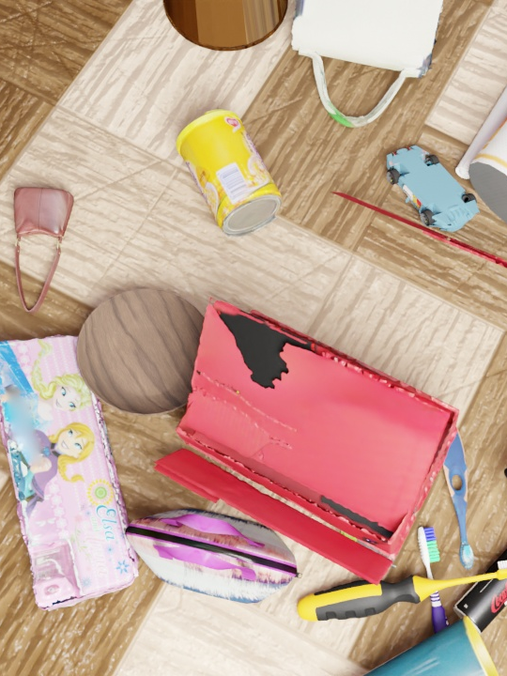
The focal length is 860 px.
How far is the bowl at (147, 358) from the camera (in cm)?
77.3
